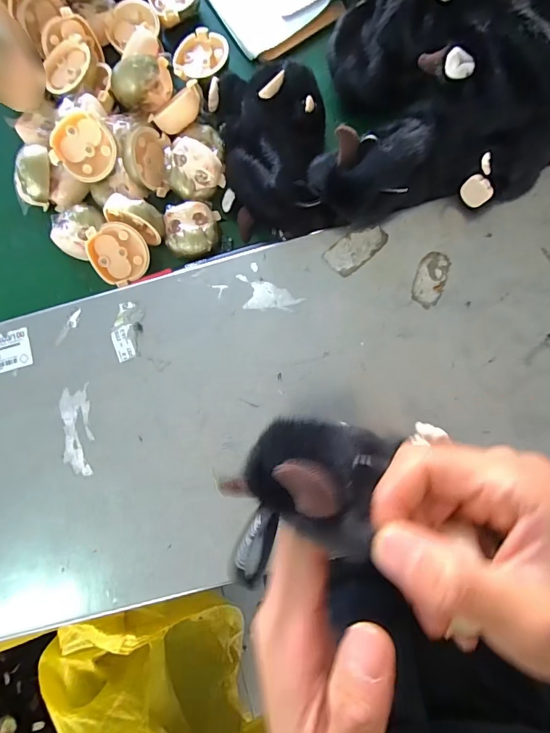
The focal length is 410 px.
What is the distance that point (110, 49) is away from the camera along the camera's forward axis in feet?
1.233

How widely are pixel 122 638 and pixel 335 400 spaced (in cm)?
35.7

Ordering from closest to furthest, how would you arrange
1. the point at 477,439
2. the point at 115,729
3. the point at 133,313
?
the point at 477,439
the point at 133,313
the point at 115,729

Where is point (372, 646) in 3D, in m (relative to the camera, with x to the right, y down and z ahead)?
(0.036, 0.103, 0.151)

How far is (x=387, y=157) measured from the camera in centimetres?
28.2

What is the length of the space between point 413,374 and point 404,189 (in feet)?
0.445

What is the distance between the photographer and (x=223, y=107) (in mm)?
352

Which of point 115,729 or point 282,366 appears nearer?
point 282,366

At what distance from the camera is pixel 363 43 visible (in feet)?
1.056

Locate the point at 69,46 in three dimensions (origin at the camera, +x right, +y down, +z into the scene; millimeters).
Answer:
(-180, -279, 358)

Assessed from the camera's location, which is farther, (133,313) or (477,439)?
(133,313)

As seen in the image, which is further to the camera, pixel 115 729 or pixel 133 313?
pixel 115 729

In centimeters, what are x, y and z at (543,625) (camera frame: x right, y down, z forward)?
(9.3, 9.0, 14.2)

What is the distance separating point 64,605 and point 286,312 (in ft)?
0.902

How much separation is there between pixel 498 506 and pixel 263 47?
408 millimetres

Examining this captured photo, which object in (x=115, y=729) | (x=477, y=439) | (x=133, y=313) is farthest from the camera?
(x=115, y=729)

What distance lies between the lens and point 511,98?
10.24 inches

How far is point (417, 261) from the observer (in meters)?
0.315

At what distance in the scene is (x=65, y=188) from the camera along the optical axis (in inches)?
14.53

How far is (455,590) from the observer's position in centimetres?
14.4

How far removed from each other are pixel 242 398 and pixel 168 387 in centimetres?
5.9

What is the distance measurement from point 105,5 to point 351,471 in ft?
1.530

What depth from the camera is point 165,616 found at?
47.6cm
